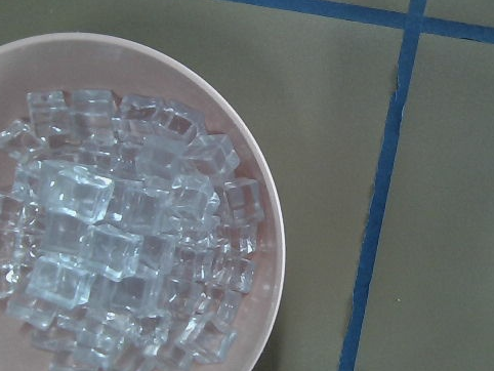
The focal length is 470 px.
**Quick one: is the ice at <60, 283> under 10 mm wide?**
Nope.

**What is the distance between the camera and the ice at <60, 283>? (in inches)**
10.6 in.

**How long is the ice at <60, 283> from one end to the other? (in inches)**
1.4 in.

